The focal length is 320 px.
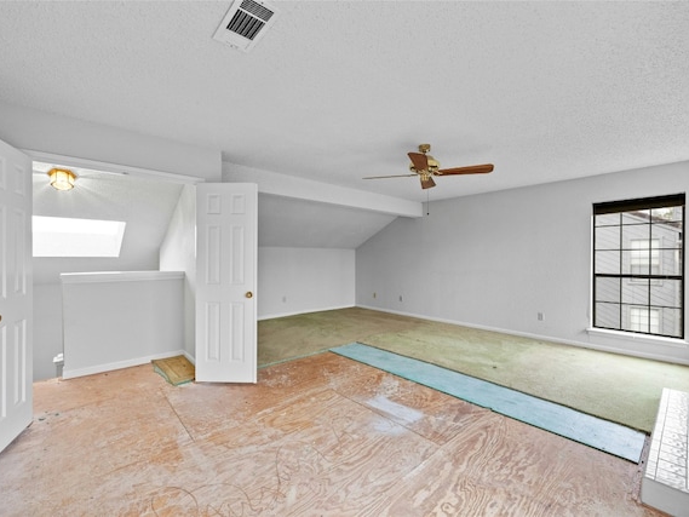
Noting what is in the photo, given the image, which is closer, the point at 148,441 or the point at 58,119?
the point at 148,441

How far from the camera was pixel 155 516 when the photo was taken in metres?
1.59

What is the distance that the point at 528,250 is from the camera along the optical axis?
5029 mm

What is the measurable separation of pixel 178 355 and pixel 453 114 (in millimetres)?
4122

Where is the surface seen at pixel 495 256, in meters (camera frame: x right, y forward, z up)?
(2.65, 5.44, 0.04)

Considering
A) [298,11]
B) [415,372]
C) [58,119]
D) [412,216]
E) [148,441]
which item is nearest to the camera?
[298,11]

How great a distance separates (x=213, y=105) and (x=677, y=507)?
3758mm

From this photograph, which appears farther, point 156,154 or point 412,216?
point 412,216

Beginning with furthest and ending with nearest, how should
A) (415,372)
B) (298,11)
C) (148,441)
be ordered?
(415,372)
(148,441)
(298,11)

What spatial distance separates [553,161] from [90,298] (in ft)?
18.2

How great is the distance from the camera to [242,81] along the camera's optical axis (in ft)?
7.06

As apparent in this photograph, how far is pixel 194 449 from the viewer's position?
2136 mm

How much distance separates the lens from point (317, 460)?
6.59 feet

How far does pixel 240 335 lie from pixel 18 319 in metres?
1.62

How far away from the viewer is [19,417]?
7.64 feet

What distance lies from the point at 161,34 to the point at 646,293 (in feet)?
29.5

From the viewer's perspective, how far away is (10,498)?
5.69ft

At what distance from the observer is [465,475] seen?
1.86m

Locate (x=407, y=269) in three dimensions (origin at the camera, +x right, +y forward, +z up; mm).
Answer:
(1409, 6944, -241)

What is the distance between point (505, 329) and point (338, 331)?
9.32 ft

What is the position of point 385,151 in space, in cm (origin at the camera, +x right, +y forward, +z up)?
(46, 348, 118)

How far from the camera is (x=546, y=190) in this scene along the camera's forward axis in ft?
15.7

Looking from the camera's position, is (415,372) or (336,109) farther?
(415,372)
